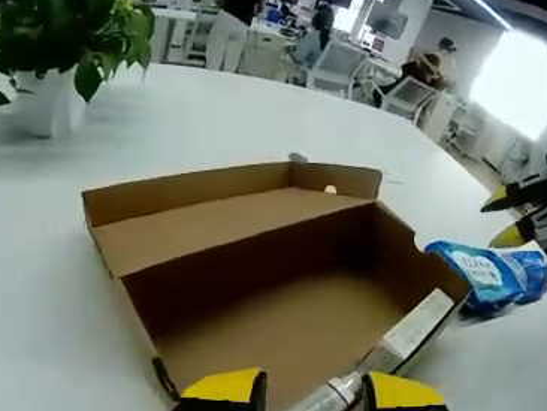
Question: how far between point (175, 2) and point (169, 254)
[centimetres] Reply in plain English.
Answer: The distance is about 523.6 cm.

Question: Along the viewing direction, how far away is point (314, 274) in centimetres? Reply in plain English.
Answer: Close to 35.2 cm.

Question: Distance from camera to point (260, 226): does it exceed 10 cm?
Answer: yes

